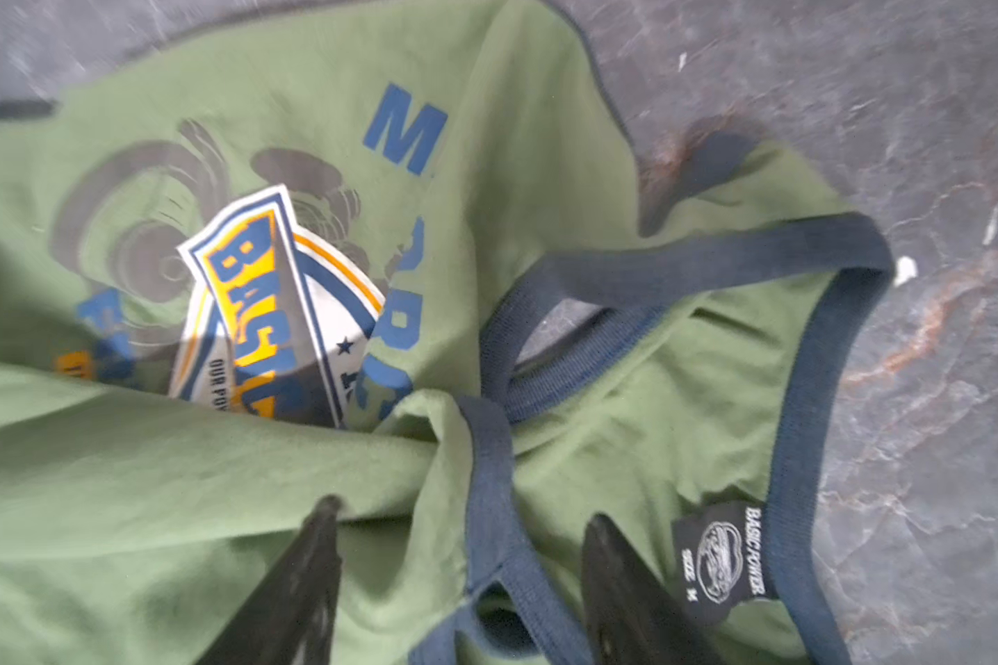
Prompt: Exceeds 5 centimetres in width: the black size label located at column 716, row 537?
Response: No

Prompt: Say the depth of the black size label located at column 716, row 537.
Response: 187 millimetres

